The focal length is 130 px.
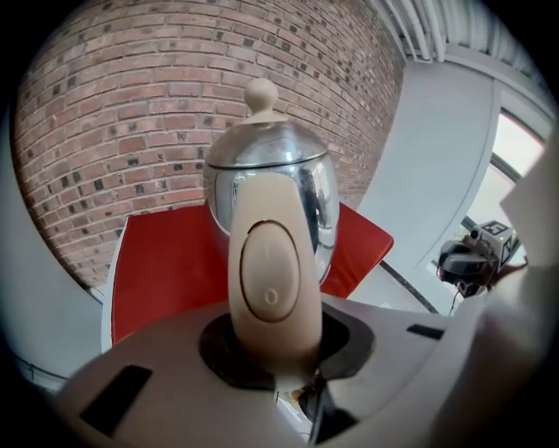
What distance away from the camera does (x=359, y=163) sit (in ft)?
3.517

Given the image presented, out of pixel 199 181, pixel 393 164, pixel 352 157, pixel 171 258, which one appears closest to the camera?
pixel 171 258

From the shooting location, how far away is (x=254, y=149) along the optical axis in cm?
9.0

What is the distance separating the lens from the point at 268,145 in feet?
0.295

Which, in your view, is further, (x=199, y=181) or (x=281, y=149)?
(x=199, y=181)

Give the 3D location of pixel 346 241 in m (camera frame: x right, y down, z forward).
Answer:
(0.283, 0.074, 0.527)

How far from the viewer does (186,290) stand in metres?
0.255

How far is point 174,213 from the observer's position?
462 millimetres

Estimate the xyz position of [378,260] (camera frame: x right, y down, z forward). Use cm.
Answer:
(40.8, 14.7, 46.3)

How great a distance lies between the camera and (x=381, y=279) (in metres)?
1.268

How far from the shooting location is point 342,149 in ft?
2.784

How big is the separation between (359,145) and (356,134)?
0.412 ft

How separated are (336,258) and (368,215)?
4.890ft

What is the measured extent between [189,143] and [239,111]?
230 millimetres

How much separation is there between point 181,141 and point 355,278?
76.7 cm

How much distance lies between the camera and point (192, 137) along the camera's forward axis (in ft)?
1.263

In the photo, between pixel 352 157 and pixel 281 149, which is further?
pixel 352 157

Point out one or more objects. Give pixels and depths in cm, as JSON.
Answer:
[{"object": "steel kettle", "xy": [271, 179], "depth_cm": 8.4}]
